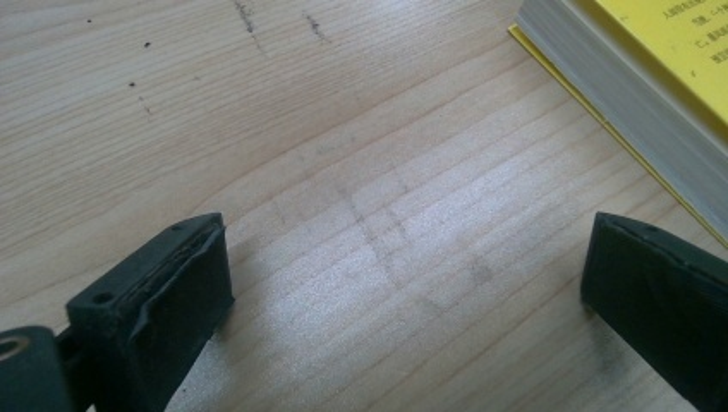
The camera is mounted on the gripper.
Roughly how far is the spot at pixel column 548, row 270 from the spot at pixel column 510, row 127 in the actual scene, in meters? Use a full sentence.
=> The distance of the spot at pixel column 548, row 270 from the spot at pixel column 510, row 127 is about 0.046m.
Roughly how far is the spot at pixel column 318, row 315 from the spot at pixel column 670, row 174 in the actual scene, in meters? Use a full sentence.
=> The distance of the spot at pixel column 318, row 315 from the spot at pixel column 670, row 174 is about 0.107m.
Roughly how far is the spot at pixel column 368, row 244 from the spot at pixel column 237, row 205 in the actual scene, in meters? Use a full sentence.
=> The distance of the spot at pixel column 368, row 244 from the spot at pixel column 237, row 205 is about 0.040m.
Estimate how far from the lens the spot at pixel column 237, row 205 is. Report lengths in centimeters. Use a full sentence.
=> From the lens, the spot at pixel column 237, row 205 is about 10.9cm away.
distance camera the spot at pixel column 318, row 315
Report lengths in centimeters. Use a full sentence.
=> Relative to the camera, the spot at pixel column 318, row 315 sits at a depth of 9.7cm.
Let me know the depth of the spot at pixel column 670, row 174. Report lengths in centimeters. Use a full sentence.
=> Seen from the camera, the spot at pixel column 670, row 174 lies at a depth of 10.6cm.
